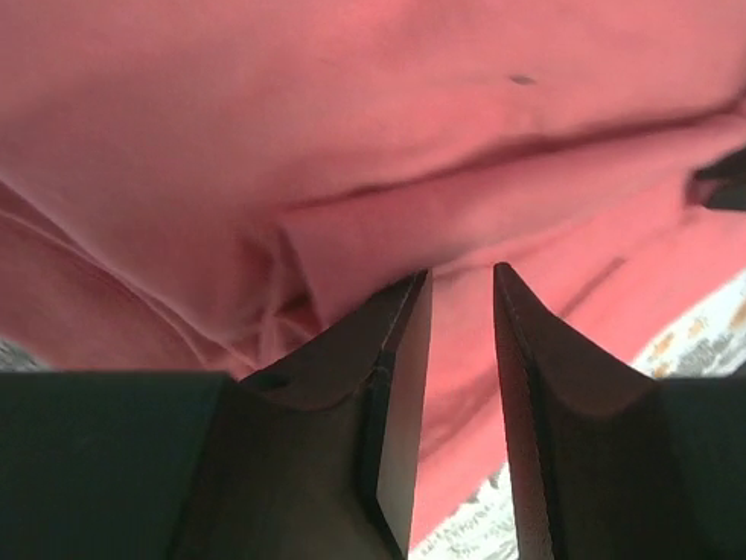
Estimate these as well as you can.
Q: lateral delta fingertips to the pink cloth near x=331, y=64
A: For the pink cloth near x=331, y=64: 2.2 cm to the left.
